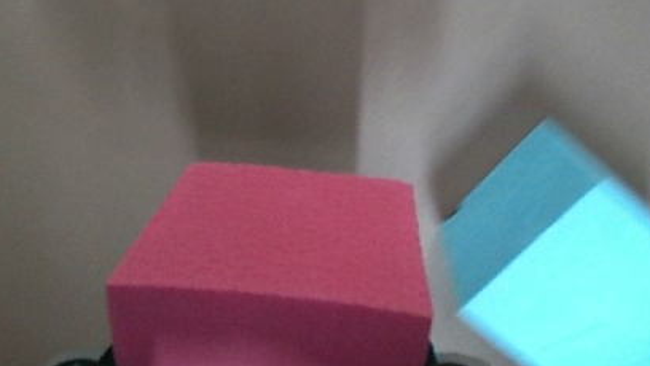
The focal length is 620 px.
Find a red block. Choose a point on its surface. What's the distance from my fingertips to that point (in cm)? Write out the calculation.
Where the fingertips would meet: pixel (283, 340), depth ≈ 16.4 cm
Red block: pixel (270, 299), depth ≈ 10.7 cm
Ahead = object depth - fingertip depth = 10.7 - 16.4 = -5.7 cm
Right of the fingertips ≈ 0.1 cm
Down from the fingertips ≈ -2.9 cm
Straight-line distance = √(ahead² + right² + down²) = √((-5.7)² + 0.1² + (-2.9)²) = 6.4 cm
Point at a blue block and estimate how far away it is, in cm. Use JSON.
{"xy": [577, 282], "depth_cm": 18.5}
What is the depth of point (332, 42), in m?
0.23
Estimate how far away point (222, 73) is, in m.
0.23
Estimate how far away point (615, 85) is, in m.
0.23
